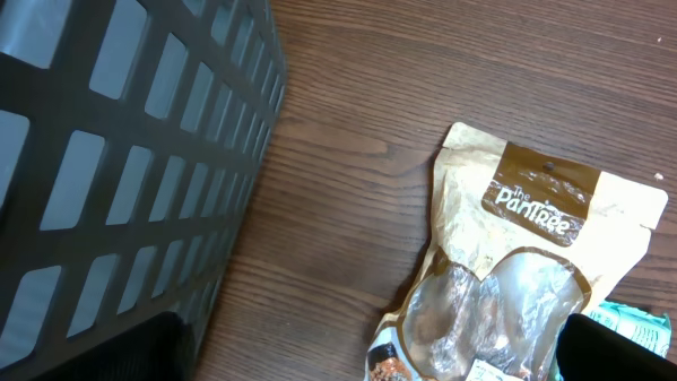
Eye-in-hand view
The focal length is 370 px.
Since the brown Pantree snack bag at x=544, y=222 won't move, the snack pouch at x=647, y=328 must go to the left in the image to meet it.
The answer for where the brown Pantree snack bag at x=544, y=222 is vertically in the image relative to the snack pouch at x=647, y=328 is up.
